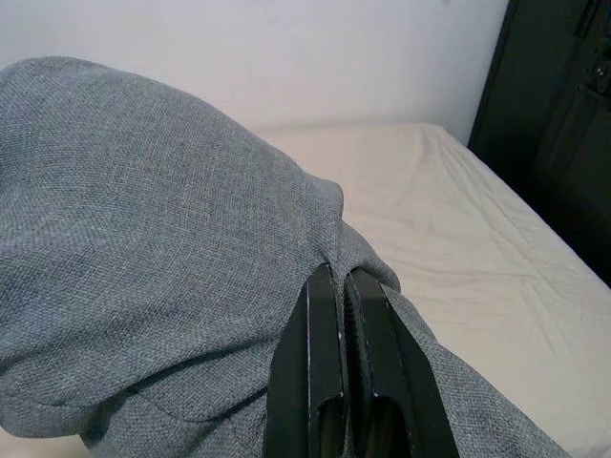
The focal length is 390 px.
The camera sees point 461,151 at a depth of 94cm.
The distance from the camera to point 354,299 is 9cm.
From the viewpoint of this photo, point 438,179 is 85cm away.
